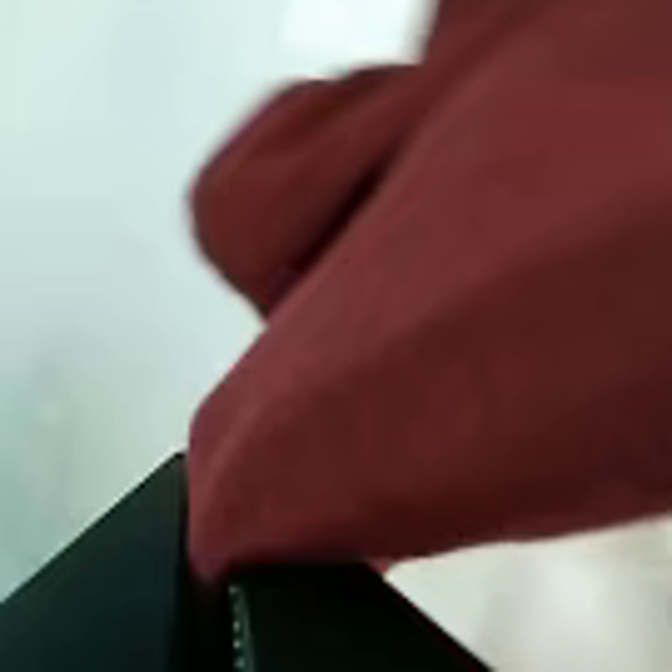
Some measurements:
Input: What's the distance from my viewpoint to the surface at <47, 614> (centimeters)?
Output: 11.0 cm.
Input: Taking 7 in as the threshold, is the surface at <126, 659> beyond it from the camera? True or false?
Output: False.
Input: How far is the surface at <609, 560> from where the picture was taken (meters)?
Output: 0.317 m.
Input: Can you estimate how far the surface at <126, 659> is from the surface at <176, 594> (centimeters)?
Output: 1.4 cm.
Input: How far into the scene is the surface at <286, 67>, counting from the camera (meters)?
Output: 0.437 m.
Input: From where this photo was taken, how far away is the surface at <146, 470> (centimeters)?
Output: 50.8 cm.
